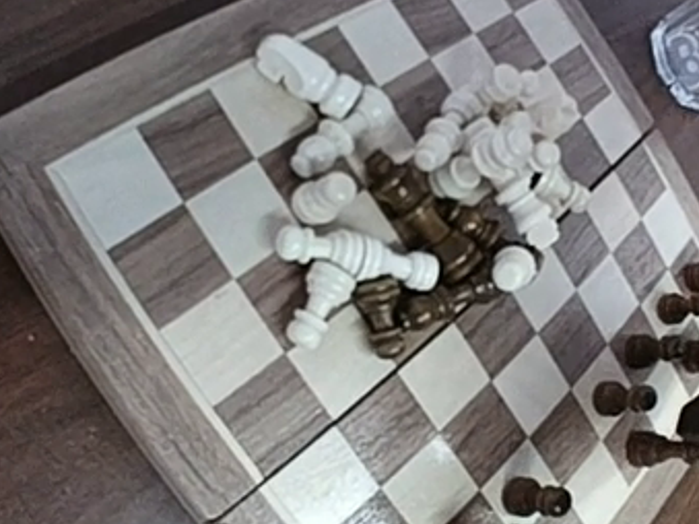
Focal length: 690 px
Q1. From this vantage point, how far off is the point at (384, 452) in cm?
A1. 23.7

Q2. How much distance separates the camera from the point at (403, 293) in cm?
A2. 24.7

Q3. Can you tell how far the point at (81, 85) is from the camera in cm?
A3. 21.3

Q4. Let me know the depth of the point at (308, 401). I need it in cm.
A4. 22.9

